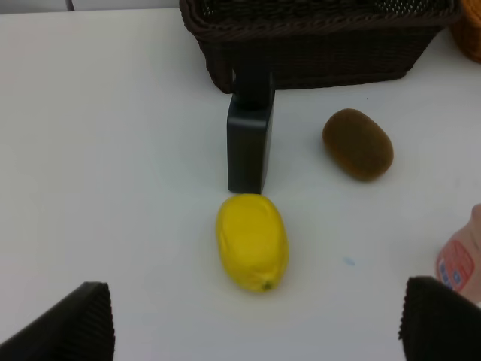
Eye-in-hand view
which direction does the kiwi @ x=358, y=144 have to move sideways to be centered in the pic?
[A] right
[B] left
[B] left
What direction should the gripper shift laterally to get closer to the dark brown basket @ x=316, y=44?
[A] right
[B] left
[A] right
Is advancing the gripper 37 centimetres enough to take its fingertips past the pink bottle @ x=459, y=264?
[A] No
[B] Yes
[B] Yes
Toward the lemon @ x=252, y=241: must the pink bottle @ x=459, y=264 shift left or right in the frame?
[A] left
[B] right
[A] left
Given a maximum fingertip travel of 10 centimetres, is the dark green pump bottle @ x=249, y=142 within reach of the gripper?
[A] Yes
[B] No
[B] No
